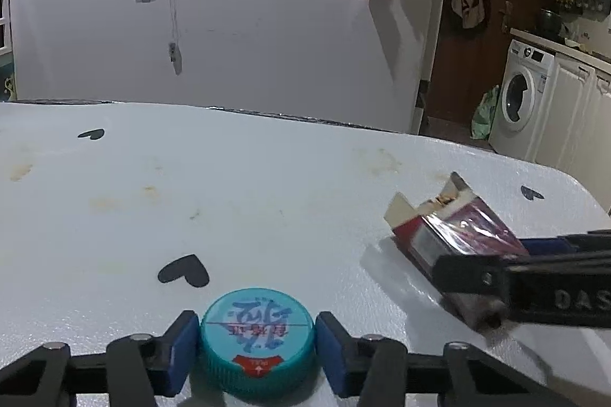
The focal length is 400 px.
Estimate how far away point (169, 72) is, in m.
0.933
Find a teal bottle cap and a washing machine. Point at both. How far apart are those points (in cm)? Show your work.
Teal bottle cap: pixel (256, 333), depth ≈ 14.4 cm
Washing machine: pixel (527, 87), depth ≈ 194.7 cm
Offset in the image plane ≈ 194.7 cm
Depth offset = 194.7 - 14.4 = 180.3 cm
Total distance = sqrt(offset in the image plane^2 + depth offset^2) = sqrt(194.7^2 + 180.3^2) = 265.4 cm
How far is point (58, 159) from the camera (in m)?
0.314
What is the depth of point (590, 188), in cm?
136.8
